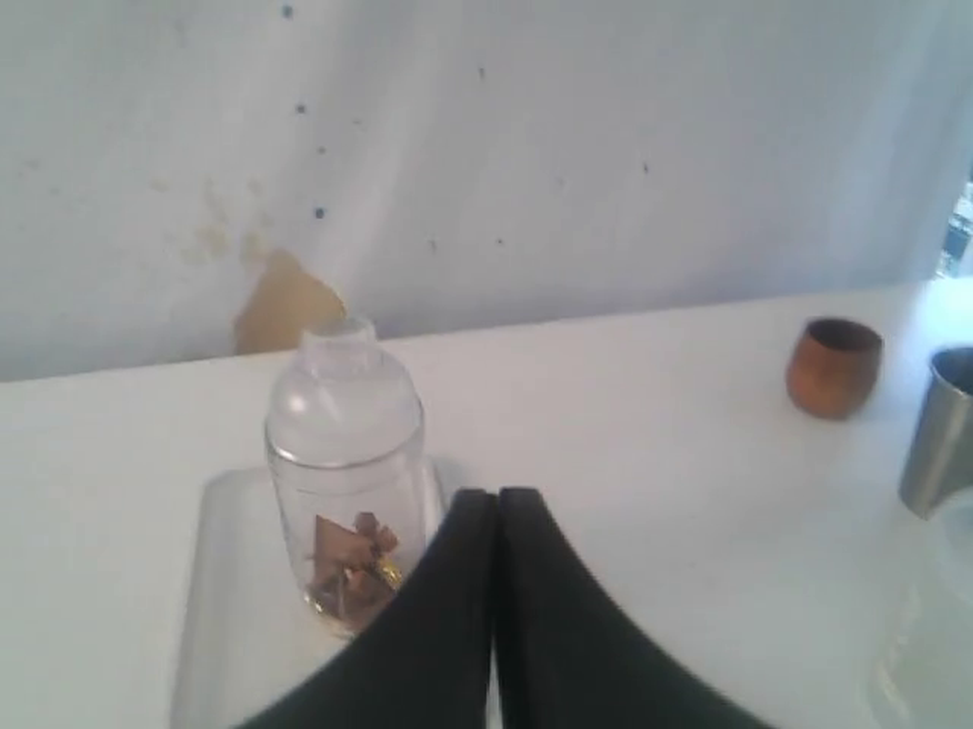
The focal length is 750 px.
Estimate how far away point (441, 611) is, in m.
0.079
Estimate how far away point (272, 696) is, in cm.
44.4
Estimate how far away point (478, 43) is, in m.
0.701
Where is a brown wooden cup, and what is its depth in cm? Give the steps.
Position in the image: (832, 371)
Edges: (818, 416), (849, 321)
Apparent span = sqrt((849 - 818)^2 + (416 - 321)^2) = 100 px
True span ≈ 9.3 cm
Depth = focal length * true span / apparent span = 750 * 9.3 / 100 = 69.8 cm
